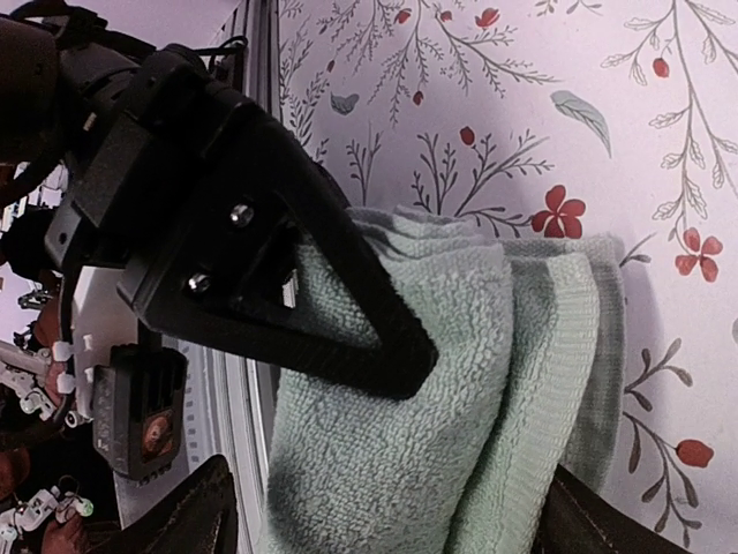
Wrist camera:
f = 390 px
Input: How far into the scene is the spot at pixel [595, 227], counting from the camera?
Output: I'd estimate 10.5 centimetres.
Input: How far is the spot at pixel [491, 127] away from the spot at pixel [431, 428]?
Output: The distance is about 10.7 centimetres.
Input: the depth at the spot at pixel [491, 127]?
Output: 13.5 centimetres, roughly.
Input: How far does the spot at pixel [303, 458] lie from the point of view of this shot?
Output: It's about 9.2 centimetres away.
Input: How much distance separates the camera from the spot at pixel [469, 468]?
Output: I'd say 8.9 centimetres.
Input: Say the depth of the spot at pixel [675, 150].
Output: It's about 8.8 centimetres away.
